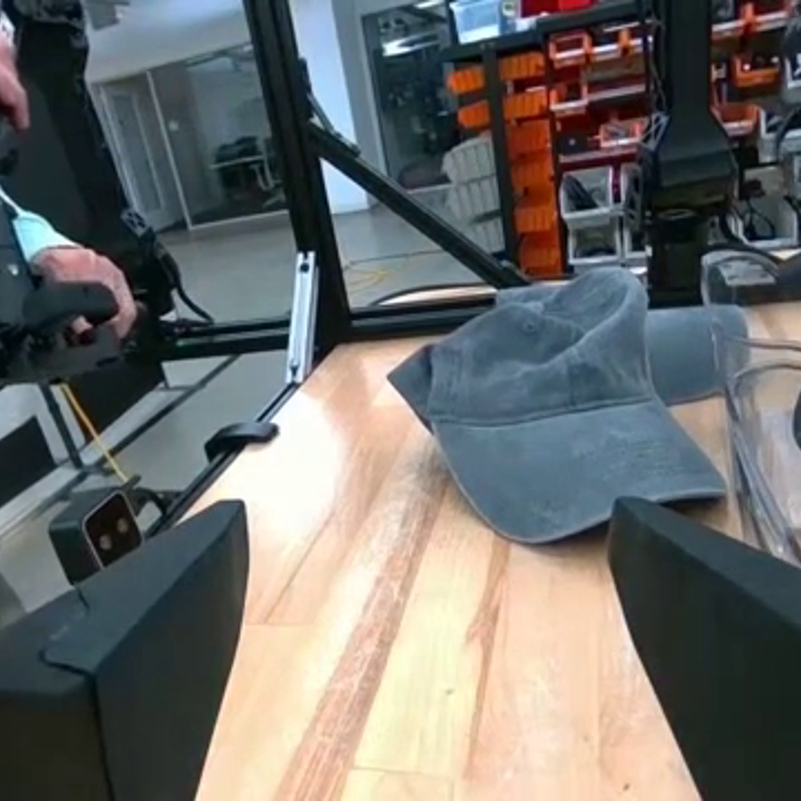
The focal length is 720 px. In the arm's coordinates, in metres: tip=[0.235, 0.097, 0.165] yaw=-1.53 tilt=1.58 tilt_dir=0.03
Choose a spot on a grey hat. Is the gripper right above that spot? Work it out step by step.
Grey hat: at (561, 437)
Going straight down, the gripper lands: below the image
Error right in the image ≈ 0.083 m
Error up in the image ≈ 0.286 m
Image right, in the arm's axes = (cos(yaw), sin(yaw)) = (cos(-1.53), sin(-1.53)) = (0.041, -0.999)
Image up, in the arm's axes = (-sin(yaw), cos(yaw)) = (0.999, 0.041)
Move = error right × image right + error up × image up = 0.083 × (0.041, -0.999) + 0.286 × (0.999, 0.041) = (0.289, -0.071) m
Goal = tip + move = (0.235, 0.097) + (0.289, -0.071) = (0.524, 0.026) m
Distance to move = √(0.289² + (-0.071)²) = 0.298 m
Lined up (within 0.02 m)? 0.298 ≥ 0.02, so no
